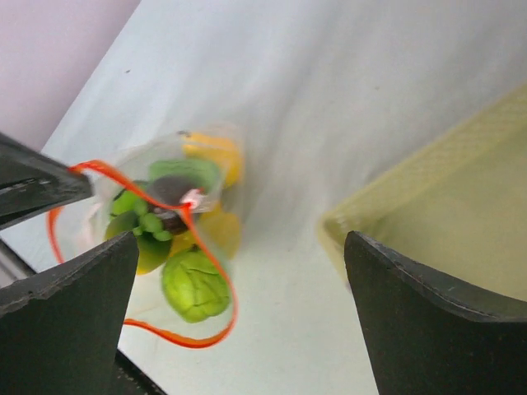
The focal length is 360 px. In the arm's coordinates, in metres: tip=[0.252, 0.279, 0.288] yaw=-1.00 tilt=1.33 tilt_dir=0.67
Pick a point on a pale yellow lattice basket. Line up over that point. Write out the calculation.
Pale yellow lattice basket: pixel (478, 207)
Going straight down, the gripper lands at: (343, 310)
Gap right in the image ≈ 0.147 m
Gap up in the image ≈ 0.092 m
Image right, in the arm's axes = (cos(yaw), sin(yaw)) = (cos(-1.00), sin(-1.00)) = (0.540, -0.841)
Image up, in the arm's axes = (-sin(yaw), cos(yaw)) = (0.841, 0.540)
Move = gap right * image right + gap up * image up = 0.147 * (0.540, -0.841) + 0.092 * (0.841, 0.540) = (0.157, -0.074) m
New position = tip + move = (0.252, 0.279) + (0.157, -0.074) = (0.409, 0.205) m
Distance to move = sqrt(0.157^2 + (-0.074)^2) = 0.174 m
Lined up to begin with (within 0.02 m)? 0.174 >= 0.02, so no
